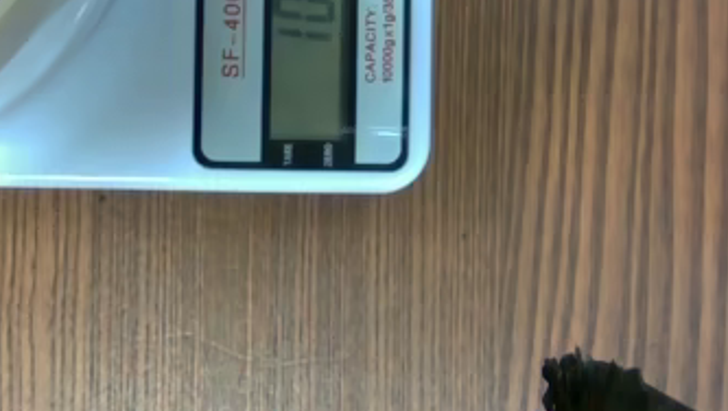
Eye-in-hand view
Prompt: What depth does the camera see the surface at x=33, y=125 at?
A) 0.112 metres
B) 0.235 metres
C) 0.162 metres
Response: C)

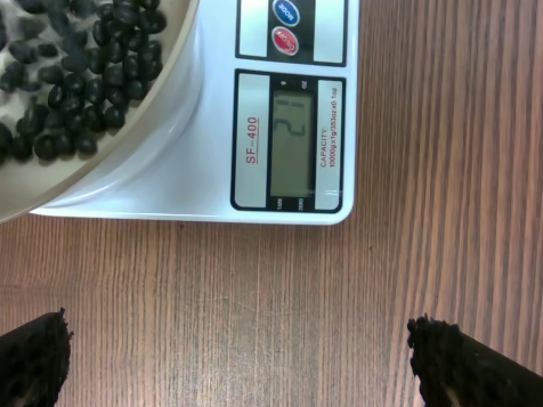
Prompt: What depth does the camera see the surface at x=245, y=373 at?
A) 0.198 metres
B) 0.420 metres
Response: A)

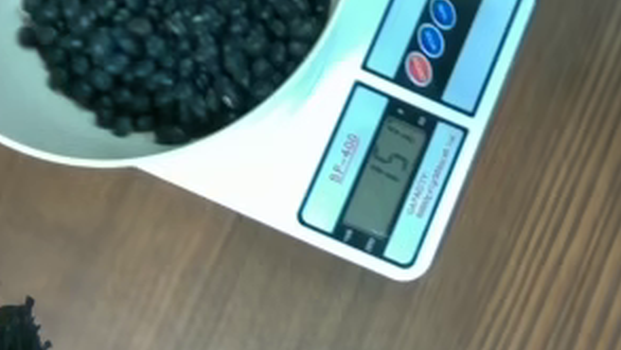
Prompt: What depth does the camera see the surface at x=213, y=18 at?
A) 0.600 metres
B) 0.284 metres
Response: B)

